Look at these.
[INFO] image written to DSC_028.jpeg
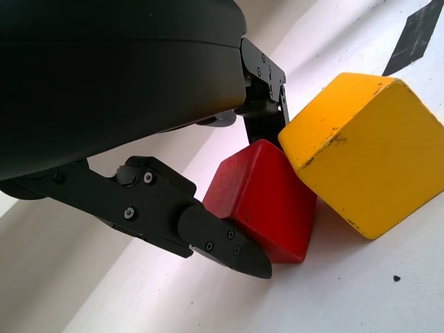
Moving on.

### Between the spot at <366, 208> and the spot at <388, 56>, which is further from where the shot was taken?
The spot at <388, 56> is further away.

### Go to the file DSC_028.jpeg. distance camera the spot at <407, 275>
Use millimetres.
Its depth is about 99 mm.

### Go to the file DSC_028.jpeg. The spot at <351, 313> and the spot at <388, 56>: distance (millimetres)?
181 mm or so.

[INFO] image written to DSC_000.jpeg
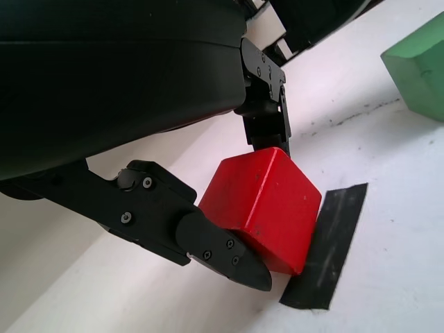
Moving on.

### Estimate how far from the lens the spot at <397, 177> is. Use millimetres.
About 153 mm from the camera.

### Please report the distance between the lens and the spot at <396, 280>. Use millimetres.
Estimated at 113 mm.

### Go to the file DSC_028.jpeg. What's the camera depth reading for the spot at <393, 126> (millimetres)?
101 mm or so.

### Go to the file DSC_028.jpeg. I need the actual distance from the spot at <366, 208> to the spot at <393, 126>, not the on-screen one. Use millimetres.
Around 35 mm.

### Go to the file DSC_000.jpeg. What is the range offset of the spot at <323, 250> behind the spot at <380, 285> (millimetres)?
29 mm farther.

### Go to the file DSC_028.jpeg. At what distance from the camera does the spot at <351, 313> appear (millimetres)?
The spot at <351, 313> sits about 105 mm away.

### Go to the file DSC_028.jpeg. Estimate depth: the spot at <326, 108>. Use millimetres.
The spot at <326, 108> sits about 123 mm away.

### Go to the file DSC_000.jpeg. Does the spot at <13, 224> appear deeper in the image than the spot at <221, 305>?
Yes

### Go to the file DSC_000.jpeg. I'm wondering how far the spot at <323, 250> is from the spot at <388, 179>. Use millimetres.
About 58 mm, straight-line.

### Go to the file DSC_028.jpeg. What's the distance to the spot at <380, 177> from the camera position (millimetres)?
Somewhere near 109 mm.

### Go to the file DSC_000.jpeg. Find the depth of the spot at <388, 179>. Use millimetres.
157 mm from the camera.

